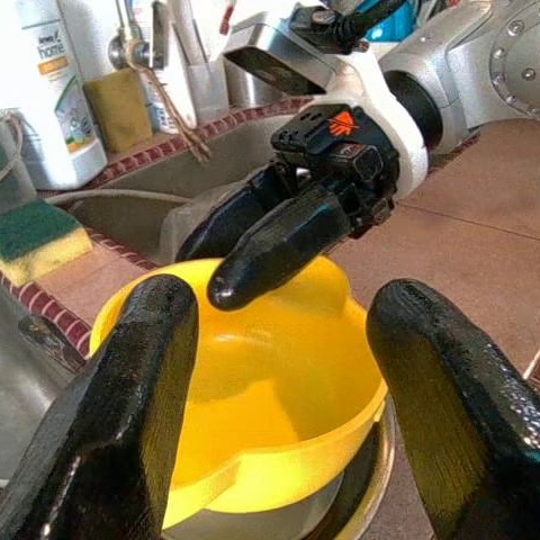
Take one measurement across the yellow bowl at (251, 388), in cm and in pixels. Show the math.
True size ≈ 11.0 cm
Edge pixels: (198, 261), (298, 500)
Size in pixels = sqrt((298 - 198)^2 + (500 - 261)^2) = 259 px
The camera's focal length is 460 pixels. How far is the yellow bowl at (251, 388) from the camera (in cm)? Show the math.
Depth = focal length * true size / size in pixels = 460 * 11.0 / 259 = 19.5 cm
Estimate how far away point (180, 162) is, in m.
0.607
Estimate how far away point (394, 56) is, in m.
0.223
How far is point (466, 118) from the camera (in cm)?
22.3
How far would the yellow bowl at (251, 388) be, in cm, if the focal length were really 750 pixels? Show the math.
Depth = focal length * true size / size in pixels = 750 * 11.0 / 259 = 31.9 cm
